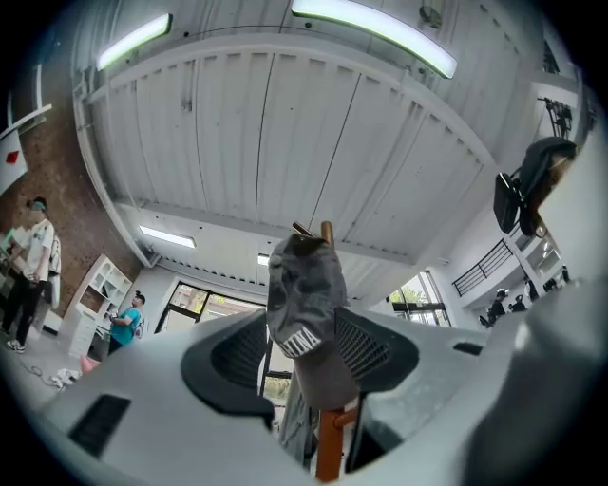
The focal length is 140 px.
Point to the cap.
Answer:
[307, 294]

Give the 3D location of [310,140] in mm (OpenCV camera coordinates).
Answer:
(56, -939, 1185)

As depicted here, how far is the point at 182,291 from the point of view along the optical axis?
2851mm

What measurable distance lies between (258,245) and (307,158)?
1.502 meters

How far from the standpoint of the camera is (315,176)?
1.432 m

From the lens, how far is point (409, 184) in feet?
4.496

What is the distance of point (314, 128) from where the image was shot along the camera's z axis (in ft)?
3.618

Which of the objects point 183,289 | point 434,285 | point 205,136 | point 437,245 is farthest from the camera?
point 434,285

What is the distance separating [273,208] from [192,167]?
113.0 cm

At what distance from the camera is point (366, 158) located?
1.249 meters

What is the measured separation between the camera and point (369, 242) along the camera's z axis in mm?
2064

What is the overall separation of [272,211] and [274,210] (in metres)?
0.029

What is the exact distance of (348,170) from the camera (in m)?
1.358

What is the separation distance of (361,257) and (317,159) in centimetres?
148.2

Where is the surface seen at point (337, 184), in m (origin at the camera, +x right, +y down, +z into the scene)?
(0.365, -0.615, 1.482)

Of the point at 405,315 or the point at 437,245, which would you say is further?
the point at 405,315

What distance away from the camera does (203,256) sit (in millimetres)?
2630

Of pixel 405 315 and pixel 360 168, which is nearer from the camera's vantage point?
pixel 360 168
